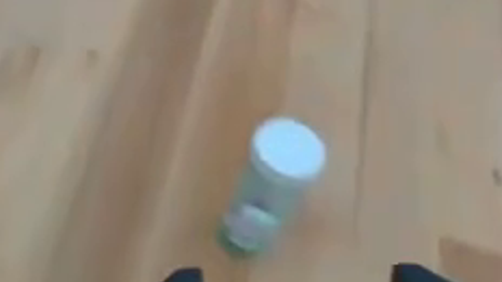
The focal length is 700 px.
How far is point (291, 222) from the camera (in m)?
0.313
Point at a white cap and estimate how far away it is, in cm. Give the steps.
Pixel: (284, 146)
Edge pixels: (252, 150), (325, 150)
Span in pixels = 325 - 252 = 73 px
Actual span ~ 2.8 cm
Depth = focal length * actual span / span in pixels = 700 * 2.8 / 73 = 26.8 cm
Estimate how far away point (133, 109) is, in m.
0.326
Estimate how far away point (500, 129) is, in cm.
38.9
